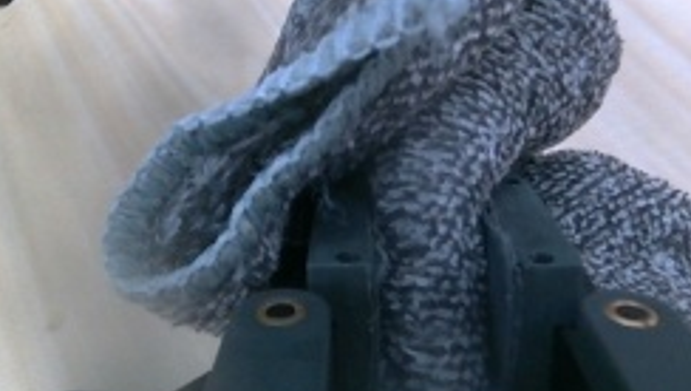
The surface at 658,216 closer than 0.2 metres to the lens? yes
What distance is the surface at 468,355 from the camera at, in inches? ~3.2 inches
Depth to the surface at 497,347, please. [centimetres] ~7.8 centimetres
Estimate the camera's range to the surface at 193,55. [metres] ~0.240 metres
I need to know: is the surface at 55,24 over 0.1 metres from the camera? yes
